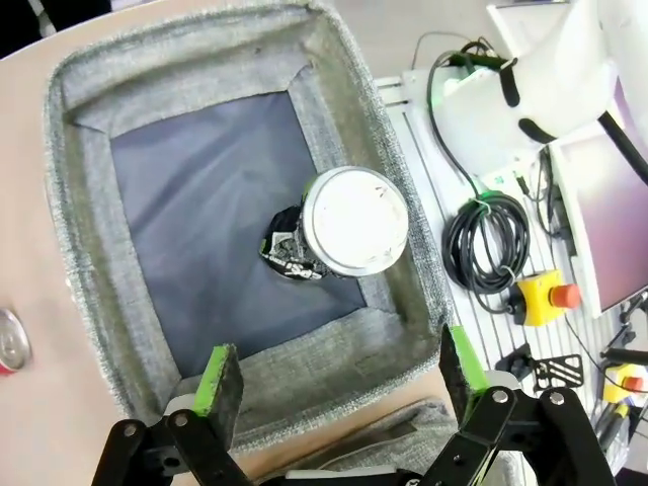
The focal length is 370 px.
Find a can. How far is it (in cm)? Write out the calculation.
Pixel: (347, 228)
Edge pixels: (334, 169), (334, 274)
Size in pixels = 274 - 169 = 105 px
Real size ~ 5.1 cm
Depth = focal length * real size / size in pixels = 370 * 5.1 / 105 = 18.0 cm
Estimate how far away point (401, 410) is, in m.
0.31
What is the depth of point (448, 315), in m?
0.24
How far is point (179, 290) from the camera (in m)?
0.26
